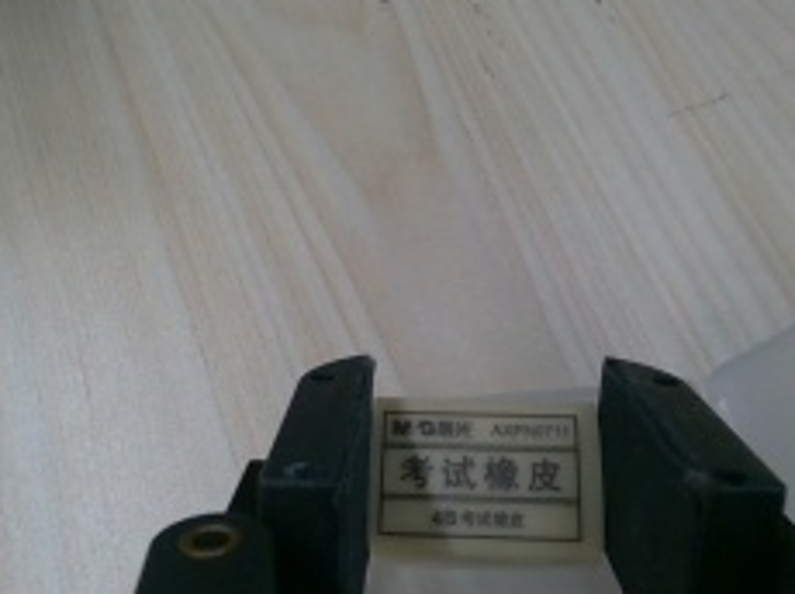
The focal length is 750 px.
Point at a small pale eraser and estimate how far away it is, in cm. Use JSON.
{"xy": [485, 467], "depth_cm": 9.7}
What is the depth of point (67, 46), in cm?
19.8
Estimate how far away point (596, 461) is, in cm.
9.7
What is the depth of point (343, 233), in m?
0.179
